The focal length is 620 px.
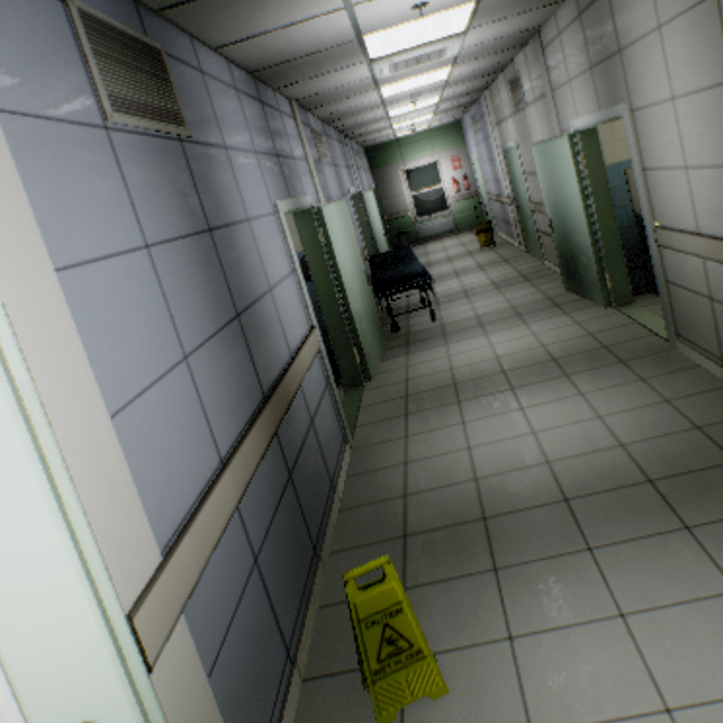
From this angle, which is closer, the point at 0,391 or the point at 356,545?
the point at 0,391

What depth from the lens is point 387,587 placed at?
269 cm

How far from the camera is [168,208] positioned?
2814 millimetres

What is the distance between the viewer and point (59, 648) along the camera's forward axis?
1.52 m

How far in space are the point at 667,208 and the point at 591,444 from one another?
200cm

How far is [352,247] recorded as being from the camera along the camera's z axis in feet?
25.1

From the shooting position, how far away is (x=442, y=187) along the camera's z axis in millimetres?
18688

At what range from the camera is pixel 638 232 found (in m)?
7.09

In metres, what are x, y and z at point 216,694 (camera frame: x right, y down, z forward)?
(-0.50, 1.14, 2.30)

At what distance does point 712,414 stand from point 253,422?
10.2ft

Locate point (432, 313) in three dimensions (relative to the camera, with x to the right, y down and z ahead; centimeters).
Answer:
(103, -73, 891)

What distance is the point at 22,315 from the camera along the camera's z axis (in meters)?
1.65

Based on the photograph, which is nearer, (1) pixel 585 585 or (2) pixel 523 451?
(1) pixel 585 585

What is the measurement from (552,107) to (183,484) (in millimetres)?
6625

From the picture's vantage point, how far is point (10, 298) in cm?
162

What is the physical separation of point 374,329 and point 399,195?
12.0 meters

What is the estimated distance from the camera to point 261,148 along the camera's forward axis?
4934 millimetres

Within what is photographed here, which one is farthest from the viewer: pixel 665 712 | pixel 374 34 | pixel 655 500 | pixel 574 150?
pixel 574 150

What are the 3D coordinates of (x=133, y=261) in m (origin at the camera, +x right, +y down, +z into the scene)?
(-0.87, -0.40, 2.38)

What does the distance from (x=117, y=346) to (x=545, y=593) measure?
7.53 feet

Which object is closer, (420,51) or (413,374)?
(420,51)

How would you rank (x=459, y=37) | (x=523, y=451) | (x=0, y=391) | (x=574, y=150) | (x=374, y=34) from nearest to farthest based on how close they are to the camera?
1. (x=0, y=391)
2. (x=523, y=451)
3. (x=374, y=34)
4. (x=459, y=37)
5. (x=574, y=150)

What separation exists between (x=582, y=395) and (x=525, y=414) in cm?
50
